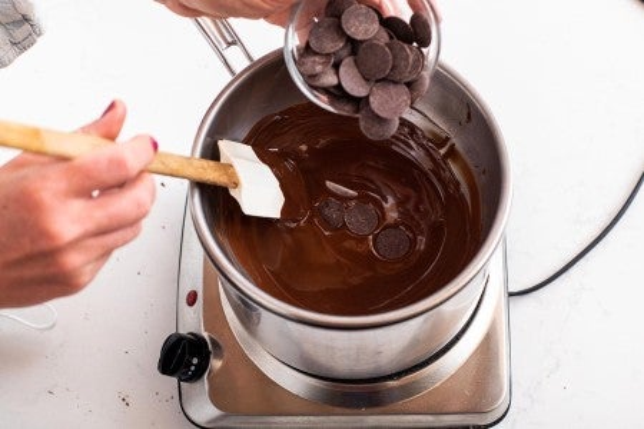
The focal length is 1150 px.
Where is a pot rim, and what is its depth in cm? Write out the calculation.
Pixel: (349, 319)
Edges: (195, 228), (504, 230)
Size in pixels = √((504 − 195)² + (230 − 228)²) = 309 px
Actual size ≈ 16.5 cm
Depth = focal length × actual size / size in pixels = 1150 × 16.5 / 309 = 61.4 cm
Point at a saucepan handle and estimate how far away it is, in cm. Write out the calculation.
Pixel: (223, 42)
Edges: (203, 17), (244, 66)
Size in pixels = √((244 − 203)² + (66 − 17)²) = 64 px
Actual size ≈ 4.2 cm
Depth = focal length × actual size / size in pixels = 1150 × 4.2 / 64 = 75.5 cm
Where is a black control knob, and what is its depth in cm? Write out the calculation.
Pixel: (185, 356)
Edges: (158, 368), (206, 346)
Size in pixels = √((206 − 158)² + (368 − 346)²) = 53 px
Actual size ≈ 3.3 cm
Depth = focal length × actual size / size in pixels = 1150 × 3.3 / 53 = 71.6 cm
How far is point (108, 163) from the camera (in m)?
0.576
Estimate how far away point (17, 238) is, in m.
0.605
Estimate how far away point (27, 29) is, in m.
0.829
